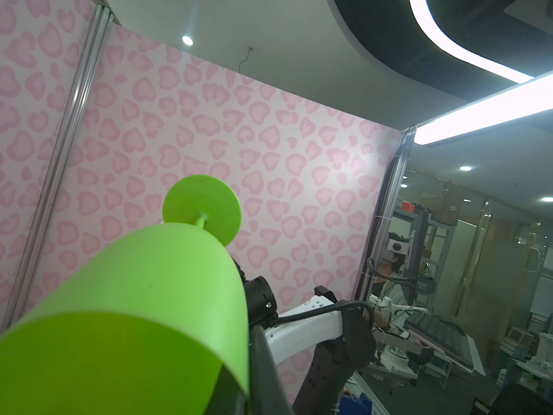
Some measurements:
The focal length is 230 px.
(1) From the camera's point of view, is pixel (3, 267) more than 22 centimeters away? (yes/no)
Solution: Yes.
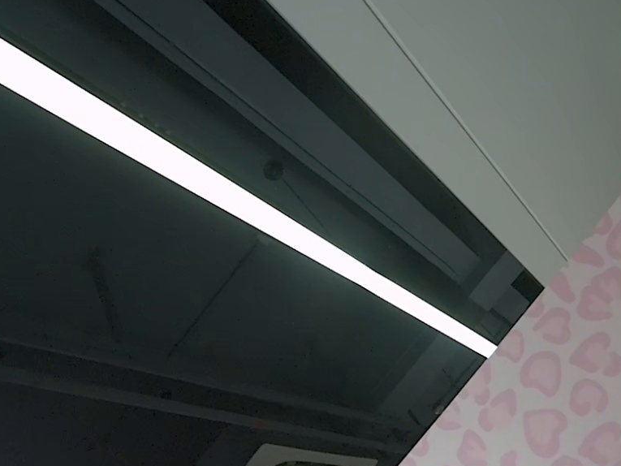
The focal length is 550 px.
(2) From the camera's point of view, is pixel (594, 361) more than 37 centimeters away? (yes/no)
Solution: Yes.
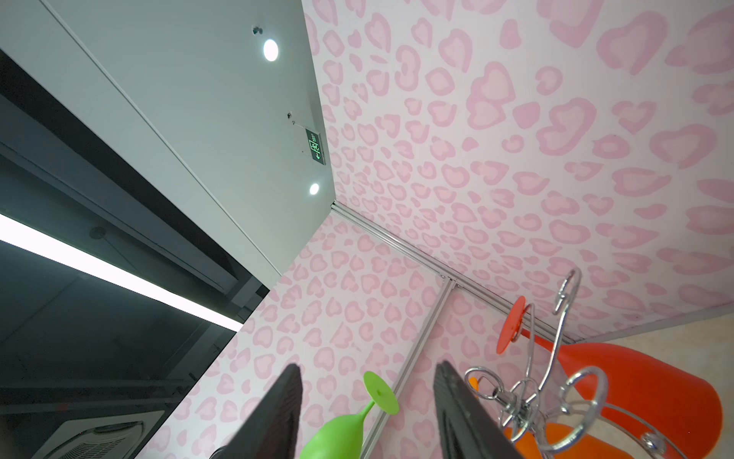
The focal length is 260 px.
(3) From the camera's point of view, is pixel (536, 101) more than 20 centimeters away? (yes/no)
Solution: Yes.
